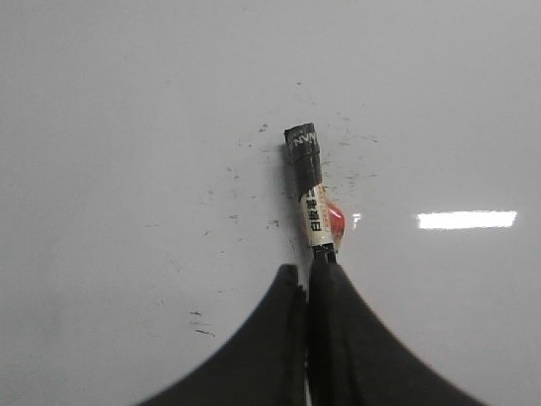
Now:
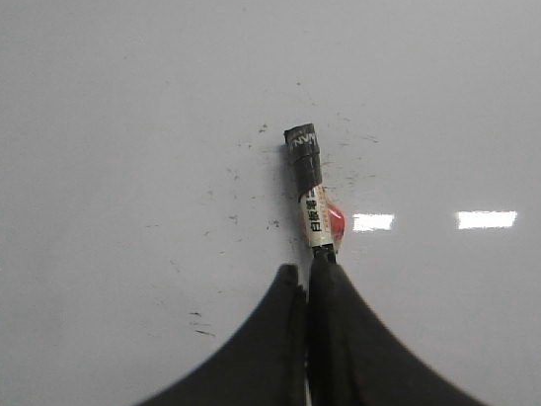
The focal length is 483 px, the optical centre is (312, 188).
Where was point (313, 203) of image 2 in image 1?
[313, 202]
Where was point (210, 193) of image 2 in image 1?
[210, 192]
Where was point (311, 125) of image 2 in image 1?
[311, 125]
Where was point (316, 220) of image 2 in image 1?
[316, 220]
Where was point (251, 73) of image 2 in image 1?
[251, 72]
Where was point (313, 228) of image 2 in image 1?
[313, 228]
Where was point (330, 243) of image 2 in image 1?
[330, 242]
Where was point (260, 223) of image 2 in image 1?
[260, 223]
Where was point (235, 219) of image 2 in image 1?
[235, 219]
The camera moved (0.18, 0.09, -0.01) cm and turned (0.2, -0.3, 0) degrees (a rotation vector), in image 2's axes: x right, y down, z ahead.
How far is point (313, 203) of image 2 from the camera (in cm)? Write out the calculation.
Same point in image 1: (313, 202)
Lens distortion: small
Corrected for the turn = (313, 202) rotated by (-0.2, 0.3, 0) degrees = (316, 204)
Disparity in x = 316 − 313 = 3 px, too small to triangulate
Depth ≈ 30.7 cm
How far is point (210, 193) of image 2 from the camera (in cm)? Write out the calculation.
Same point in image 1: (210, 192)
Lens distortion: small
Corrected for the turn = (210, 192) rotated by (-0.2, 0.3, 0) degrees = (213, 194)
Disparity in x = 213 − 210 = 3 px, too small to triangulate
Depth ≈ 33.9 cm
